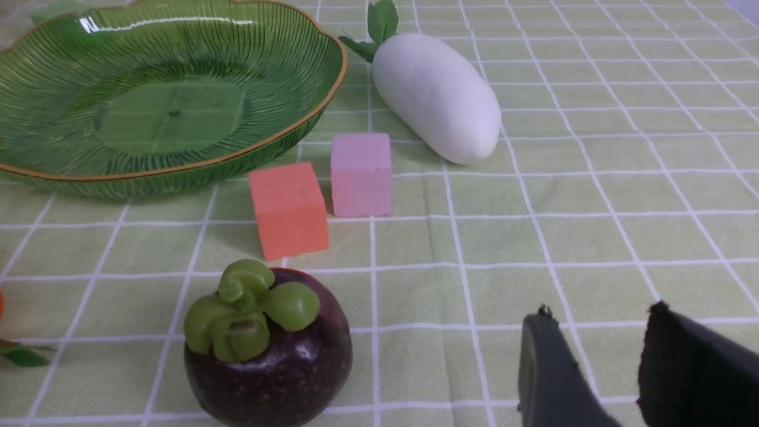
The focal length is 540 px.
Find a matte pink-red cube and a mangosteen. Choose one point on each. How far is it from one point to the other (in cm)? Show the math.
Matte pink-red cube: pixel (362, 162), depth: about 29.5 cm
Mangosteen: pixel (267, 330), depth: about 19.2 cm
Difference in the image plane: about 7.7 cm
Depth difference = 29.5 - 19.2 = 10.3 cm
Straight-line distance = sqrt(difference in the image plane^2 + depth difference^2) = sqrt(7.7^2 + 10.3^2) = 12.9 cm
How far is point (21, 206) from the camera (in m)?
0.318
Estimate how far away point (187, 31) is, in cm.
43.6
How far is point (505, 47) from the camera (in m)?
0.471
